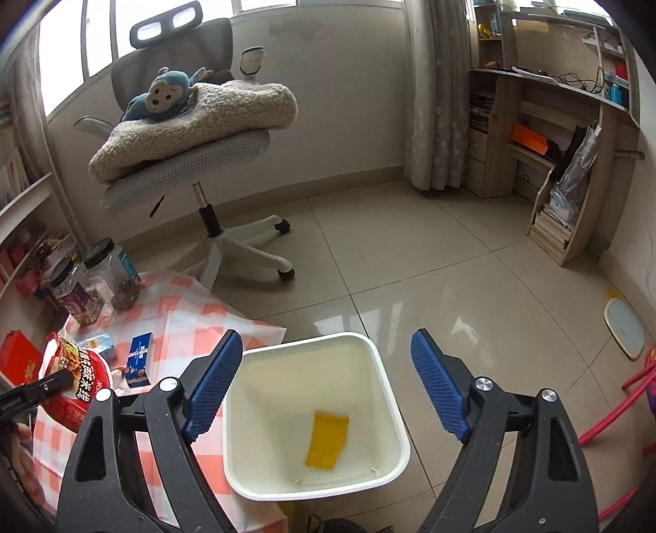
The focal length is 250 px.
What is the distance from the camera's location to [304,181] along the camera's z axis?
1.32 meters

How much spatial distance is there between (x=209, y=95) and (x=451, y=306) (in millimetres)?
873

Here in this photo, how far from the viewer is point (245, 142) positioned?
50.5 centimetres

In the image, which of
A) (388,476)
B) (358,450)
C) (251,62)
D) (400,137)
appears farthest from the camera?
(400,137)

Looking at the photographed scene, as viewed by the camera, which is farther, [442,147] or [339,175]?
[339,175]

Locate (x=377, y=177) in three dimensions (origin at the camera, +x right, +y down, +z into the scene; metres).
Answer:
(0.283, -0.522, 1.374)

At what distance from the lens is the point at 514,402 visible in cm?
6.0

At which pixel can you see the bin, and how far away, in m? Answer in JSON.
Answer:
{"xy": [390, 410], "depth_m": 0.272}

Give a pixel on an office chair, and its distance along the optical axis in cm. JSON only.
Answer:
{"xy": [197, 164], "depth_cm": 46.8}

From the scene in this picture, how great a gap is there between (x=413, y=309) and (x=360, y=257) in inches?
11.75

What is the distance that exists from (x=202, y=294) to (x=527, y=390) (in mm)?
862

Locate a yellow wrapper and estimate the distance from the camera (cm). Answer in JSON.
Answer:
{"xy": [328, 439], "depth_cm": 42.2}

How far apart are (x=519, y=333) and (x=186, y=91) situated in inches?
44.24

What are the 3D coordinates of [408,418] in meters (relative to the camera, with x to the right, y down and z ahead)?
(0.183, 0.346, 0.485)

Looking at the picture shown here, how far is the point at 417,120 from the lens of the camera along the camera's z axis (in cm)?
98.8

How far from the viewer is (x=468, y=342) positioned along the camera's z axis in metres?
0.60

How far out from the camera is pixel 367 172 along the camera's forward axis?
4.435 ft

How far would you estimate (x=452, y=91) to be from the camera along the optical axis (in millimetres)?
868

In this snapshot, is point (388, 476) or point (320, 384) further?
point (320, 384)

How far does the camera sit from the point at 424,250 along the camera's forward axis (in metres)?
0.91
